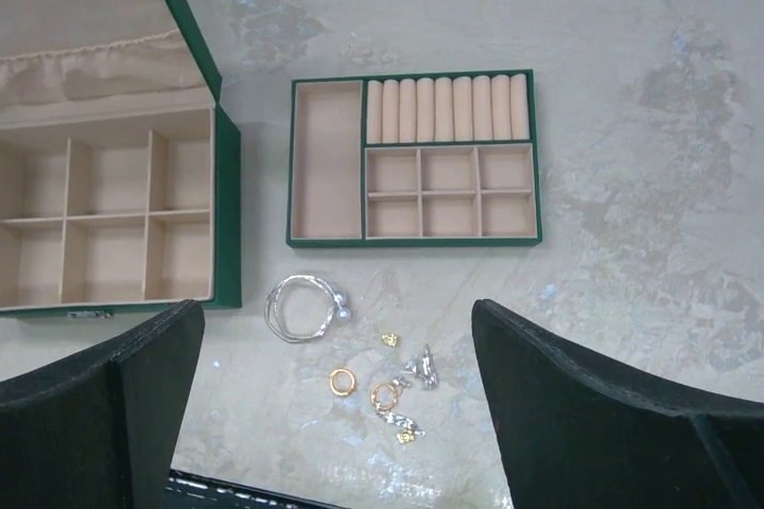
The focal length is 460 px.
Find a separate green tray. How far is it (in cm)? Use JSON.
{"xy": [413, 243], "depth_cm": 39.8}
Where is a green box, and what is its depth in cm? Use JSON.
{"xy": [227, 202], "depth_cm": 39.8}
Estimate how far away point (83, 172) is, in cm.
43.9
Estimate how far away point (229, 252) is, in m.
0.40
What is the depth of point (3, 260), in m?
0.43
